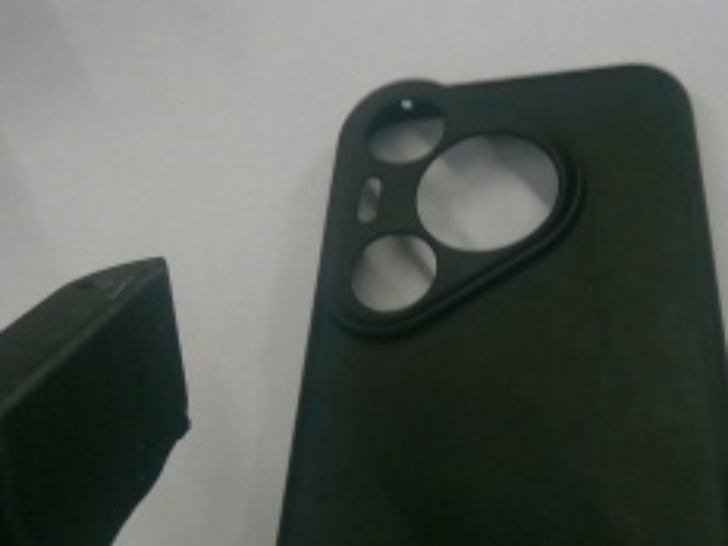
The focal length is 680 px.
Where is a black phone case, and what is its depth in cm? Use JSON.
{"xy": [519, 531], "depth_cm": 10.7}
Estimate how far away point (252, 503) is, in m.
0.129
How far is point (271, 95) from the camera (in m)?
0.180
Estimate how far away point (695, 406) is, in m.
0.110
